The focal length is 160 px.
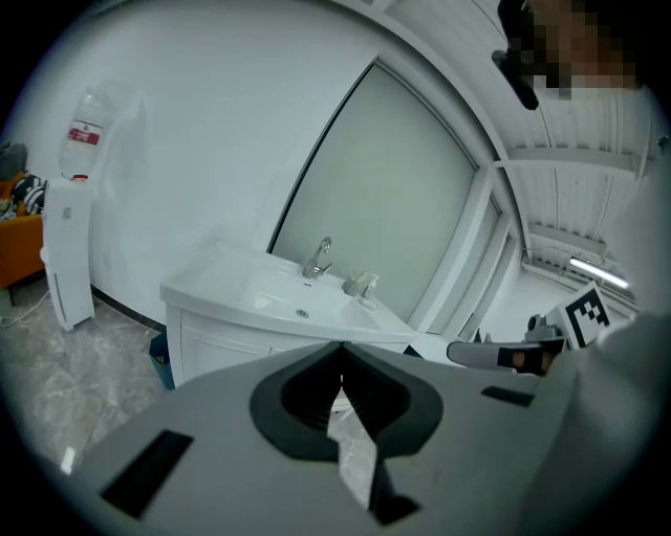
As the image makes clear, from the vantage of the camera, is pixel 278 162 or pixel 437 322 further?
pixel 437 322

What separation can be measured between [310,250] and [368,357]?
995 millimetres

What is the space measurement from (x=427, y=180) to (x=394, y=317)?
118.8cm

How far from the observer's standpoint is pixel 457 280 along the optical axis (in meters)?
1.754

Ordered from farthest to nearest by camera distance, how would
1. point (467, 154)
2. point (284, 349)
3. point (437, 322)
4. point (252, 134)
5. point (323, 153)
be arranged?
point (437, 322), point (467, 154), point (323, 153), point (252, 134), point (284, 349)

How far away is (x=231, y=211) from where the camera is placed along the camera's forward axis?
2.290 ft

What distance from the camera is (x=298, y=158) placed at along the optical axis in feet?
2.364

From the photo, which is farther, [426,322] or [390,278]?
[426,322]

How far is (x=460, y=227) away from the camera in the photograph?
56.75 inches

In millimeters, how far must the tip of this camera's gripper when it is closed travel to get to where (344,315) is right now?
812

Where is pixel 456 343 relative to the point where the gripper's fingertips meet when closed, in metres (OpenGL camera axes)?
(0.131, -0.038, -0.040)

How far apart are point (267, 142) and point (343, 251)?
2.669 feet

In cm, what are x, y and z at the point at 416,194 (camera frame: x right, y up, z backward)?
(65.8, 61.1, -118.5)

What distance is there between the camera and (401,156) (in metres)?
1.038

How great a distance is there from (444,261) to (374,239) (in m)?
0.938

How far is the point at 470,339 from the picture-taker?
2200mm

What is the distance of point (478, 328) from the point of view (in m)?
1.960

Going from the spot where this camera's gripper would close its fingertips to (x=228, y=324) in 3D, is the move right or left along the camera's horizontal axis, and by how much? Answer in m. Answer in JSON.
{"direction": "left", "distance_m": 0.325}

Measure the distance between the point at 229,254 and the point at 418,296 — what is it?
1727mm

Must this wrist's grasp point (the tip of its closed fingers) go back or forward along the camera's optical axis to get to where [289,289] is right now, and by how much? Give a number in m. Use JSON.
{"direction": "forward", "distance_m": 0.679}

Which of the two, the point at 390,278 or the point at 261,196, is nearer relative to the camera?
the point at 261,196

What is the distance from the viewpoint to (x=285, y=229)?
952 millimetres

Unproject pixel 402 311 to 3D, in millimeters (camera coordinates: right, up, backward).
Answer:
(675, -477, -1580)

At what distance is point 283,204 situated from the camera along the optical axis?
2.545 ft

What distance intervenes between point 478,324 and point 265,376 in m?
3.440

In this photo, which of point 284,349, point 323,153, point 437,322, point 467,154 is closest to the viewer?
point 284,349

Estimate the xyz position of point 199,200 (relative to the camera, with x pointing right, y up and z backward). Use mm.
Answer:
(-709, 340, -622)
